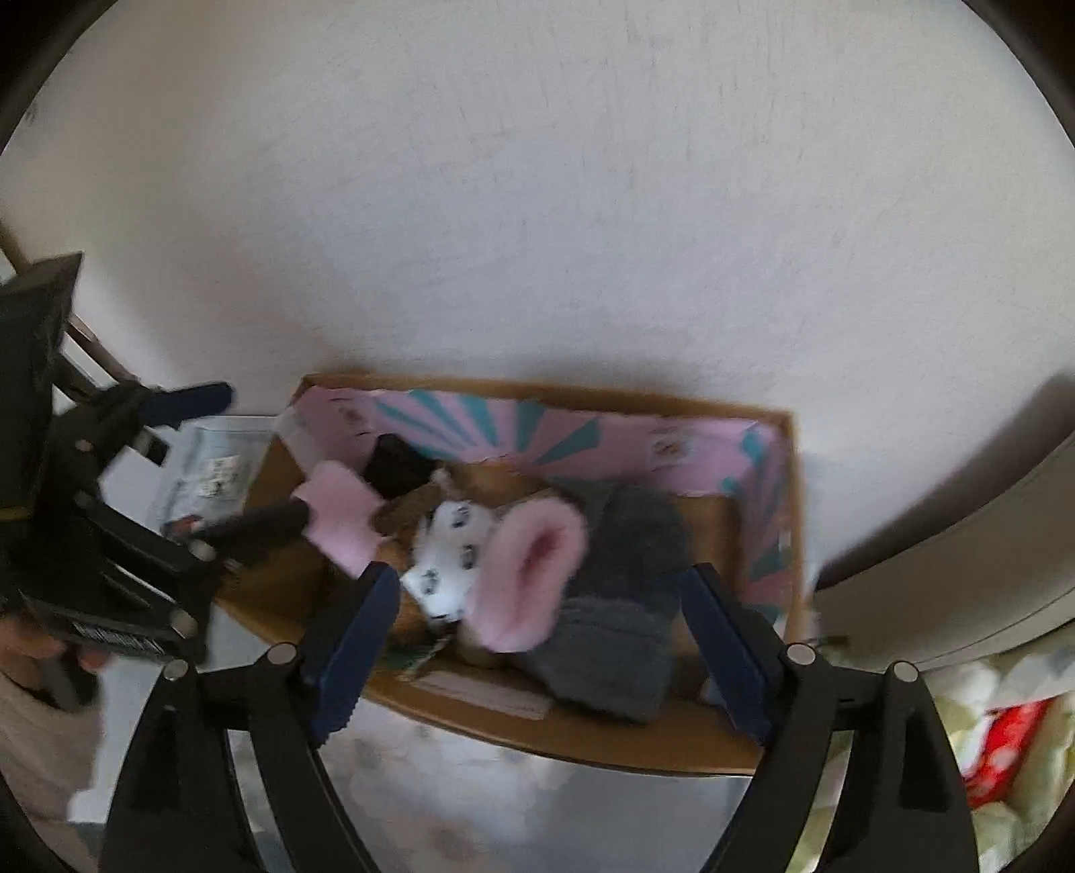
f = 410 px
- Give your best guess for how wide the pink fluffy sock near (531, 571) is. No need to be exact. Reply in plain English.
- From the image, the width of the pink fluffy sock near (531, 571) is estimated at 5 cm.
- Work out how far the pink fluffy sock near (531, 571) is from the camera's viewpoint. No need to be exact. Reply in plain English.
- The camera sees the pink fluffy sock near (531, 571) at a depth of 20 cm.
- What's the distance from my viewpoint to the white patterned sock near (447, 551)? No need to be exact. Reply in plain English.
- The camera sees the white patterned sock near (447, 551) at a depth of 22 cm.
